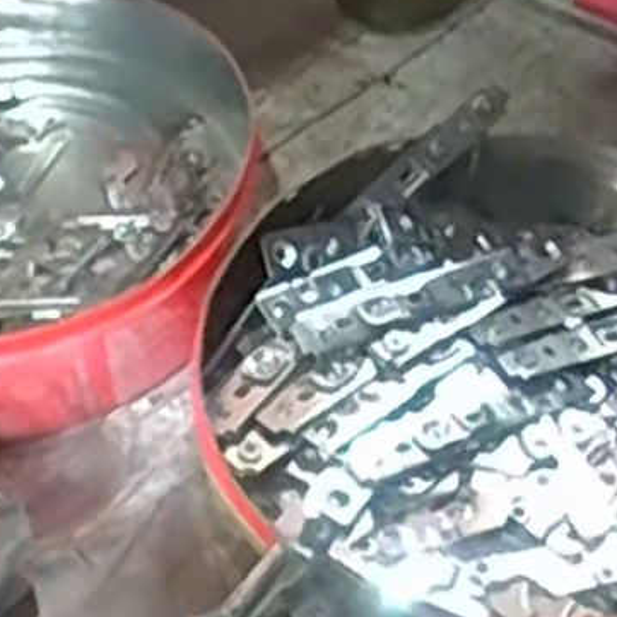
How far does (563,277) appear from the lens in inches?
23.31

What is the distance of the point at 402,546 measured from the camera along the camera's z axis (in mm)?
499

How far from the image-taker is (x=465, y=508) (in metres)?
0.51

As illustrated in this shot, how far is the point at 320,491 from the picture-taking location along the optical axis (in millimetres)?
508

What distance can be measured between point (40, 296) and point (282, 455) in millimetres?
150

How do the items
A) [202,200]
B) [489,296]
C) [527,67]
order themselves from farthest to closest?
[527,67] > [202,200] > [489,296]

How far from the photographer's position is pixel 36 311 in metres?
0.59

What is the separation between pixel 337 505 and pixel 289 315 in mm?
85

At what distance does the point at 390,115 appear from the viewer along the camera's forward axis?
0.68m

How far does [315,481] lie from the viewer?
20.09 inches

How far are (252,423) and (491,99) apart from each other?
0.18m

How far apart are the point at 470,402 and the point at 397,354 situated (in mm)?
36

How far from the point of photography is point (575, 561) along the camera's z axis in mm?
498

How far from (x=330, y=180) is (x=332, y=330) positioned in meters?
0.08

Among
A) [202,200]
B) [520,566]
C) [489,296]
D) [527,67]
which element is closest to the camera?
[520,566]

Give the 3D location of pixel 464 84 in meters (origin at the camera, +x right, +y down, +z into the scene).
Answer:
(0.082, -0.119, 0.687)

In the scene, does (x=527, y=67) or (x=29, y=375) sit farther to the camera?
(x=527, y=67)

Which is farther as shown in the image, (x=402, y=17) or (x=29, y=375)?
(x=402, y=17)

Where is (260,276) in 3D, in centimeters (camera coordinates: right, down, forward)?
(-2.0, -1.4, 55.1)

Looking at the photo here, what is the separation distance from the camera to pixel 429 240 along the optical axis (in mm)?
585

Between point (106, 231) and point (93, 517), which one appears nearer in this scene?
point (93, 517)

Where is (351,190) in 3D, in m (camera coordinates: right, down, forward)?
(0.019, -0.053, 0.586)

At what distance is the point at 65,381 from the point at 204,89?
0.20 m
